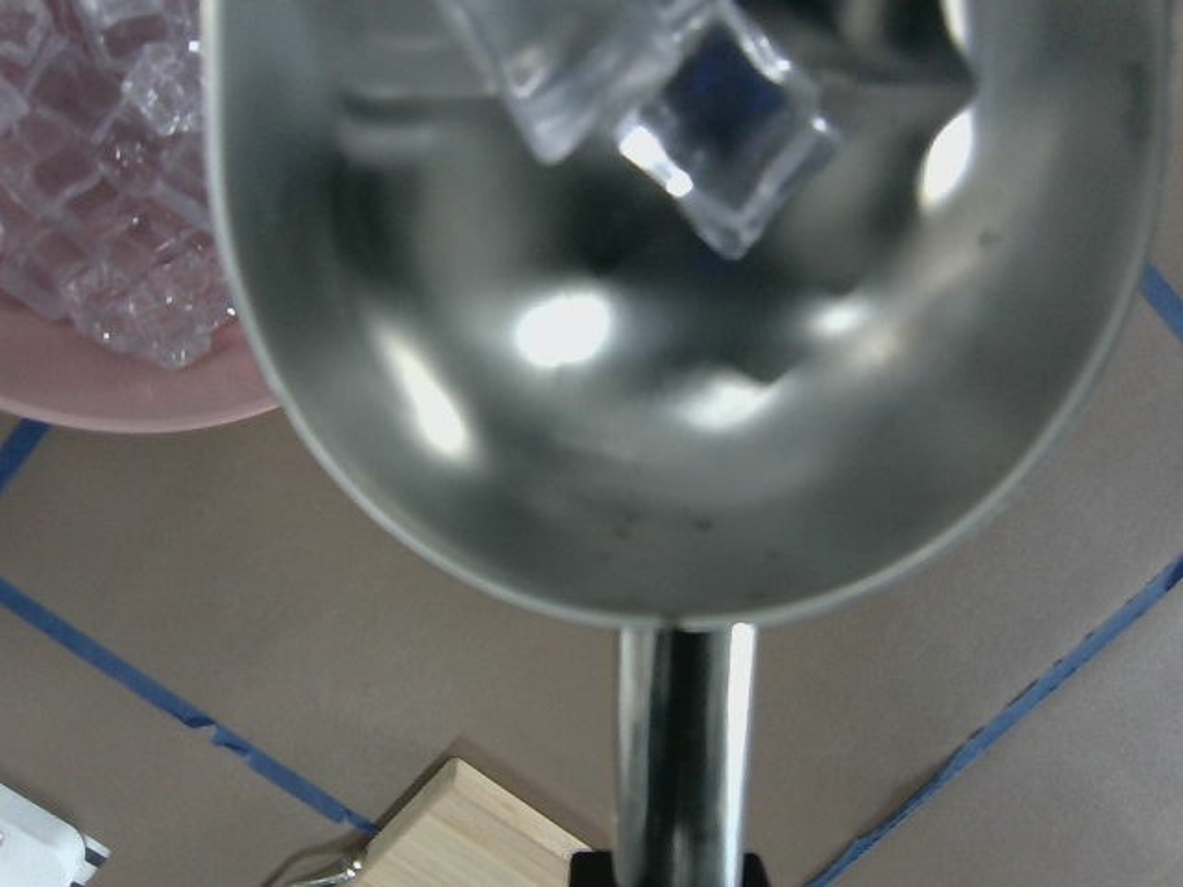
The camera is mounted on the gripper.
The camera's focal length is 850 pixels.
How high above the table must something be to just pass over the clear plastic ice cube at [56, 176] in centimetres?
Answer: 6.7 centimeters.
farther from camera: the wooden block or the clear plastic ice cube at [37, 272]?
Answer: The wooden block.
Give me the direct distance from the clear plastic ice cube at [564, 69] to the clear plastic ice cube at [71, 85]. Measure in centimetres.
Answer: 18.4 centimeters.
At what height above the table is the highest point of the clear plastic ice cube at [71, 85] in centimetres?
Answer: 6.9 centimeters.
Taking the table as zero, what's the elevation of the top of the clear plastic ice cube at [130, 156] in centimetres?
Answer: 6.7 centimeters.
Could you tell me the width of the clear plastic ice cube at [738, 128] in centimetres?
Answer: 2.3 centimeters.
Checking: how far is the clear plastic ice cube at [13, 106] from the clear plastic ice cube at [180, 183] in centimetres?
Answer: 4.4 centimeters.
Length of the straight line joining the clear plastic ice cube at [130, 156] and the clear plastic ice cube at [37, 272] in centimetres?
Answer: 4.4 centimeters.
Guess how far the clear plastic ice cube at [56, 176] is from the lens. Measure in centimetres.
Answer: 23.7 centimeters.
